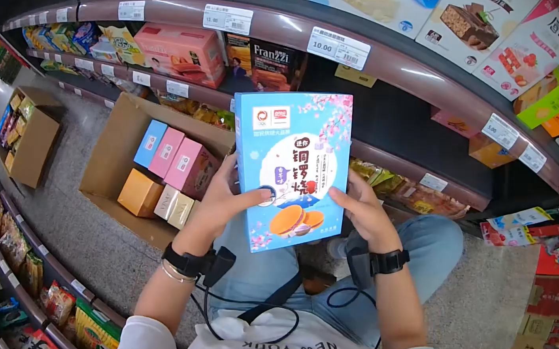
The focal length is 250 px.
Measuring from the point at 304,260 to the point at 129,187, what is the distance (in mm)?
739

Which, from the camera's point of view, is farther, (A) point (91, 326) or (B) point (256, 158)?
(A) point (91, 326)

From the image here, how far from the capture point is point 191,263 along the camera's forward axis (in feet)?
1.057

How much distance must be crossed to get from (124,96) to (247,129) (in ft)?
1.684

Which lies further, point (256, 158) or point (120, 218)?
point (120, 218)

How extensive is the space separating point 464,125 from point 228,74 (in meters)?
0.683

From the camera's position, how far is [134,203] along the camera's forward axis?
2.180 feet

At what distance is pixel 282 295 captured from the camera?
47.0cm

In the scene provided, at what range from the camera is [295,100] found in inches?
11.72

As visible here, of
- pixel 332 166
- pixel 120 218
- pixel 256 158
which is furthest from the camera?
pixel 120 218

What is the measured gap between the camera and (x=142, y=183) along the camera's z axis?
26.78 inches

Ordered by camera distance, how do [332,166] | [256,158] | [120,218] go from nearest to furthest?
1. [256,158]
2. [332,166]
3. [120,218]

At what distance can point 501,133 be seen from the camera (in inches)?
10.18

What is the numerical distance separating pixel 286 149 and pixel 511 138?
14.46 inches

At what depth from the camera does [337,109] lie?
31.6 cm

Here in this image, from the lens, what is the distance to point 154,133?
735 mm

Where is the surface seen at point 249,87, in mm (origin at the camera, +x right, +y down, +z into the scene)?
(-80, -226, 603)

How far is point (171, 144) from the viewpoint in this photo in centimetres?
72.8

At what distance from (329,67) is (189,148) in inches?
18.97

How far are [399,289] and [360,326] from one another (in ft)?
0.581

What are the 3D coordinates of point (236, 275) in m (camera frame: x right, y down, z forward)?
(-0.090, 0.208, 0.467)

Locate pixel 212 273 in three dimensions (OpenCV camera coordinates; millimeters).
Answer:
(-106, 154, 348)
